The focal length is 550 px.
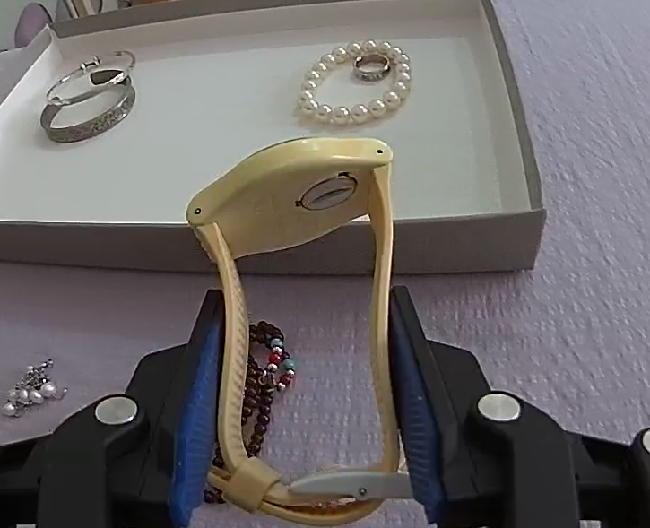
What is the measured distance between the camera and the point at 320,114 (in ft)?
0.929

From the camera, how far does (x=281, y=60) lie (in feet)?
1.069

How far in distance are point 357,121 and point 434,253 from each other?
10.5cm

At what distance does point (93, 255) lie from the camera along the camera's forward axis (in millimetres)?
233

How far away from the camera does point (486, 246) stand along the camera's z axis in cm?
19.9

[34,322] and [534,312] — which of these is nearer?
[534,312]

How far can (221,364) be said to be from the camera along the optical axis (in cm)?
10.5

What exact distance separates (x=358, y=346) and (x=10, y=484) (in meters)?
0.150

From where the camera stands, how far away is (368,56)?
310 mm

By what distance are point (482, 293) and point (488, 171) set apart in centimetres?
6.5

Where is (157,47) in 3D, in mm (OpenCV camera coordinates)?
(-119, -150, 357)

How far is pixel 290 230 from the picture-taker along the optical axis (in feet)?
0.419

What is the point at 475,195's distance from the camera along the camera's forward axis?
23.8cm

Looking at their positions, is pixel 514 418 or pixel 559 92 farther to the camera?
pixel 559 92

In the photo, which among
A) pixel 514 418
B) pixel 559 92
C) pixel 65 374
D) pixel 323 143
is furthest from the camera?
pixel 559 92

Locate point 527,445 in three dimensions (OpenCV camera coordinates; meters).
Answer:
(0.028, 0.027, 0.072)

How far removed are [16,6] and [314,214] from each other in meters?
1.420

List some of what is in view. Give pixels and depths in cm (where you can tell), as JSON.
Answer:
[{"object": "cream wristwatch", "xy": [286, 203], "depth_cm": 12.1}, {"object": "tray", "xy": [190, 166], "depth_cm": 28.1}, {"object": "pearl bracelet", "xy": [354, 95]}]
